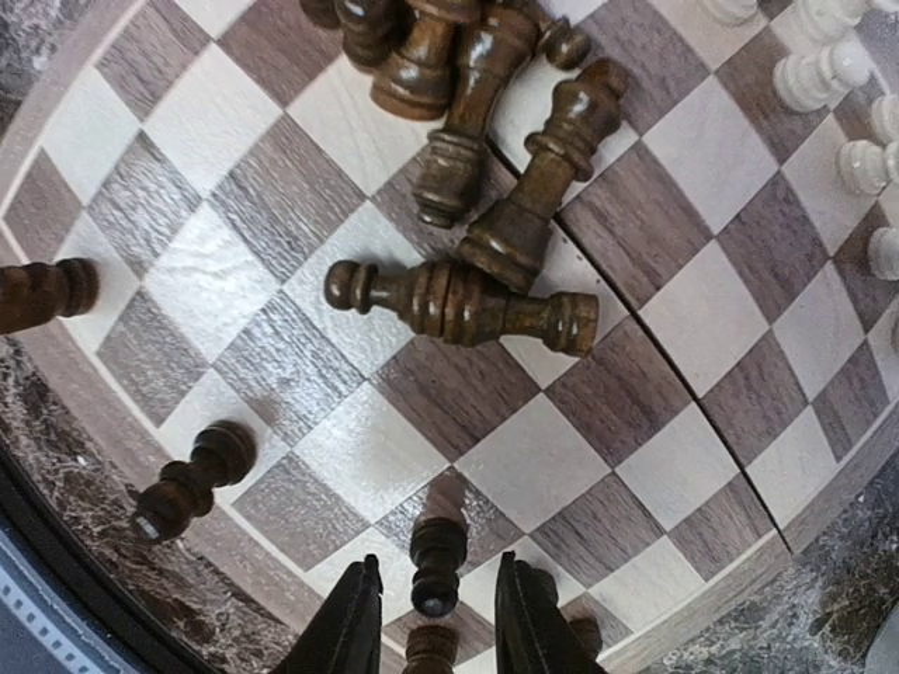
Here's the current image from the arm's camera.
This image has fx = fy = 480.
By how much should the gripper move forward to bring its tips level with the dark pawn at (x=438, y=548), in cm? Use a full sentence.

The fingertips would draw even with the dark pawn at (x=438, y=548) after a forward move of 1.9 centimetres.

